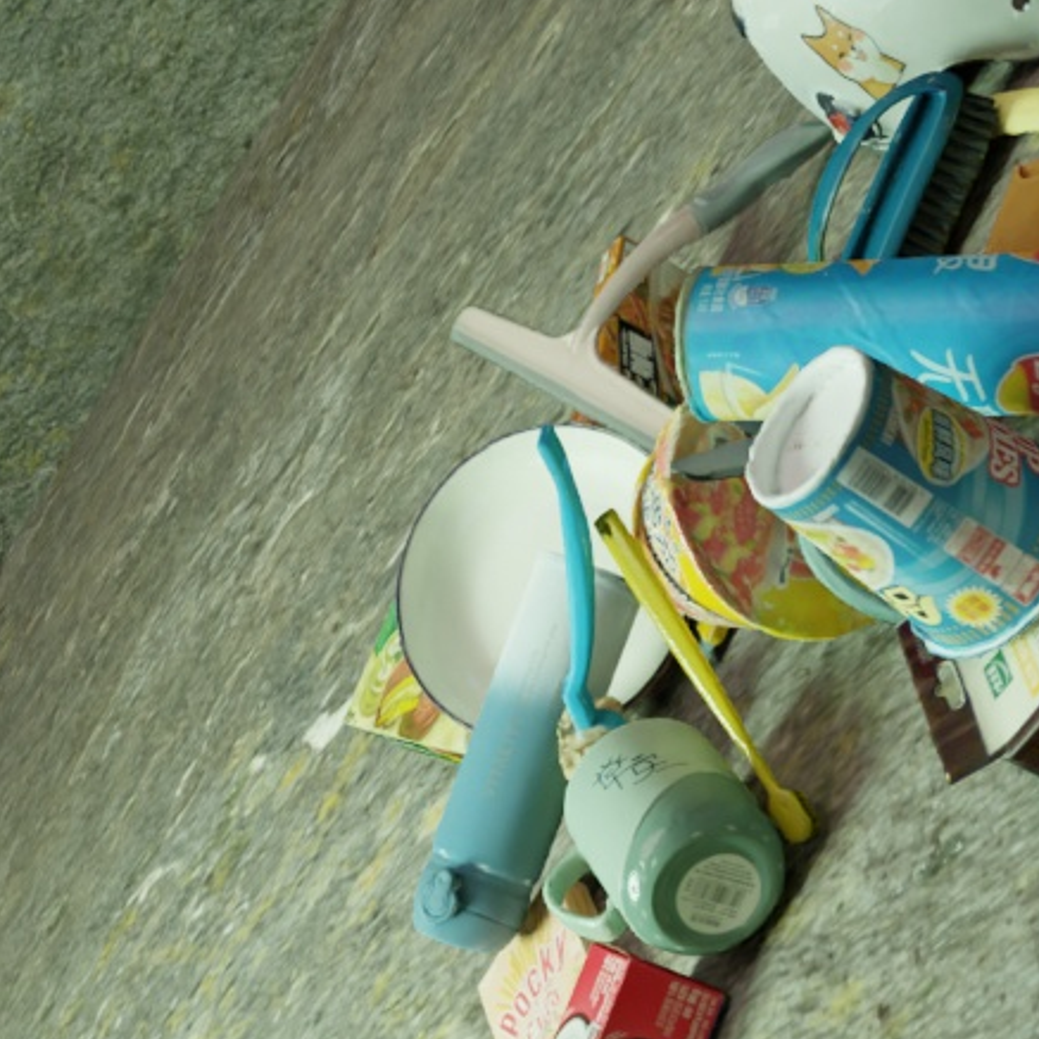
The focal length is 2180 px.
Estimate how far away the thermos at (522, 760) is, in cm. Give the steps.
Edges: (600, 571), (464, 950)
True size parallel to the image plane ~ 22.0 cm
Size in the image = sqrt((600 - 464)**2 + (950 - 571)**2) = 403 px
Depth = focal length * true size / size in the image = 2180 * 22.0 / 403 = 119.0 cm
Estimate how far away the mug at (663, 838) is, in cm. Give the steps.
Edges: (546, 874), (787, 873)
True size parallel to the image plane ~ 11.5 cm
Size in the image = sqrt((787 - 546)**2 + (874 - 873)**2) = 241 px
Depth = focal length * true size / size in the image = 2180 * 11.5 / 241 = 104.0 cm
